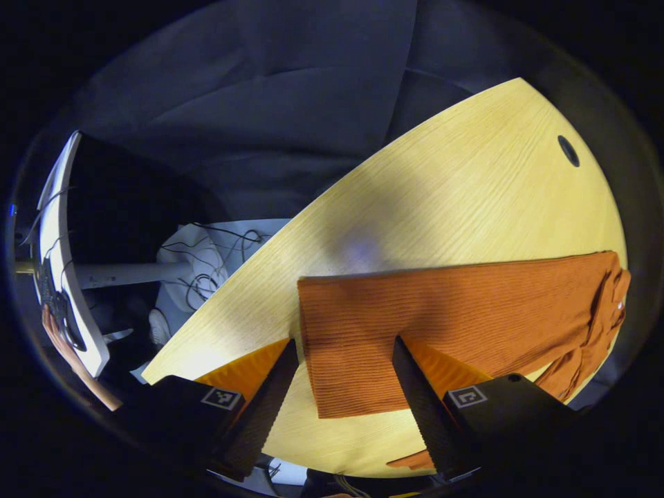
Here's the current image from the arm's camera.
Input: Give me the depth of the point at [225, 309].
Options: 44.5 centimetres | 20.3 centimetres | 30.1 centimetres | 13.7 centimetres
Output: 13.7 centimetres
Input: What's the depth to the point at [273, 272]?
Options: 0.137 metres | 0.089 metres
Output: 0.137 metres
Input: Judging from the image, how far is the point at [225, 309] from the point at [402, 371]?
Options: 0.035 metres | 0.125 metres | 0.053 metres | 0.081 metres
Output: 0.125 metres
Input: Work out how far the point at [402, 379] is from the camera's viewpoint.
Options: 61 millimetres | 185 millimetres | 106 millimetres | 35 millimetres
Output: 106 millimetres
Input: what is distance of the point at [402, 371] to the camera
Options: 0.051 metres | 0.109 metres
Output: 0.109 metres
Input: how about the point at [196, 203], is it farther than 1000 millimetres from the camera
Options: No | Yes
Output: No
